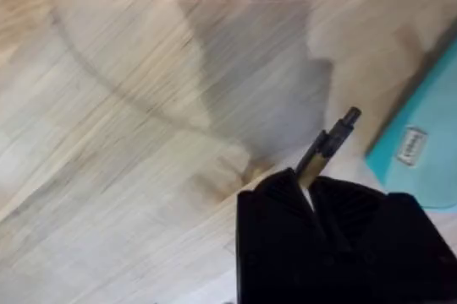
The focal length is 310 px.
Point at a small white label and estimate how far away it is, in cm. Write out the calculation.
Position in the image: (415, 136)
Edges: (405, 163), (418, 128)
Size in pixels = √((418 - 405)² + (163 - 128)²) = 37 px
True size ≈ 3.3 cm
Depth = focal length · true size / size in pixels = 310 · 3.3 / 37 = 27.6 cm
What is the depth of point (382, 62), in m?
0.271
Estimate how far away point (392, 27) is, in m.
0.256
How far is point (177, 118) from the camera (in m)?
0.288
